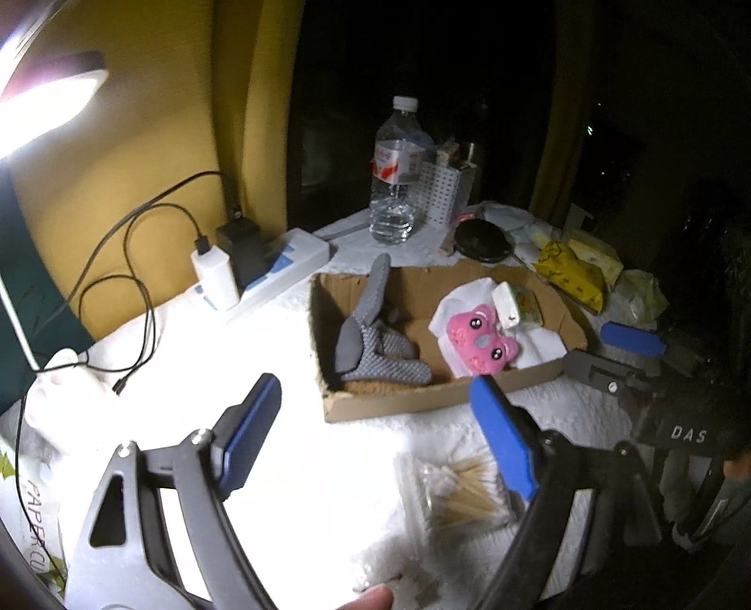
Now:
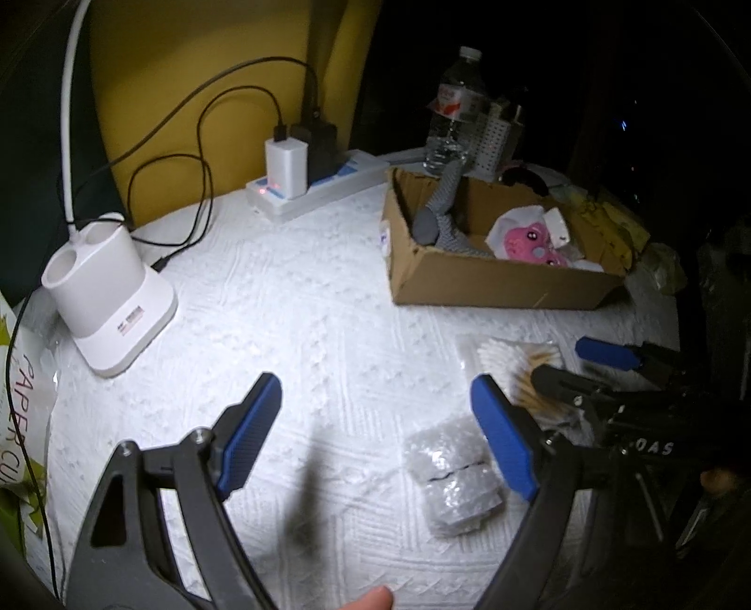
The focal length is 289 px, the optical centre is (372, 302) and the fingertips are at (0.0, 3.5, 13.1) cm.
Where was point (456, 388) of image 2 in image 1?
[389, 503]
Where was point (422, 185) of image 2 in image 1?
[351, 284]
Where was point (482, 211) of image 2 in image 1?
[423, 296]
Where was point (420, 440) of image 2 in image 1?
[357, 559]
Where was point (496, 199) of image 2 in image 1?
[438, 280]
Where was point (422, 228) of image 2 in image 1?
[345, 348]
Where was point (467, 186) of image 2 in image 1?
[401, 277]
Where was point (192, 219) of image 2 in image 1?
[140, 336]
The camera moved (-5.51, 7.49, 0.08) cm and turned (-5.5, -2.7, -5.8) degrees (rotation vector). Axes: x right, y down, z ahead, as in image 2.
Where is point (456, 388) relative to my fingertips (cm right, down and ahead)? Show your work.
In image 1: (389, 503)
Lens distortion: too large to triangulate
Depth ≈ 19.5 cm
Right of the camera ≈ 6.0 cm
Down from the camera ≈ 6.2 cm
Offset = (right, down, depth) − fingertips = (6.0, 6.2, 19.5) − (0.0, 3.5, 13.1) = (6.0, 2.7, 6.4) cm
Is that point where the fingertips would close? no
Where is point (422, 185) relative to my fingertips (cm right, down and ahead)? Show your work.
In image 1: (351, 284)
Lens distortion: too large to triangulate
Depth ≈ 27.6 cm
Right of the camera ≈ 5.1 cm
Down from the camera ≈ -12.1 cm
Offset = (right, down, depth) − fingertips = (5.1, -12.1, 27.6) − (0.0, 3.5, 13.1) = (5.1, -15.6, 14.5) cm
Is that point where the fingertips would close? no
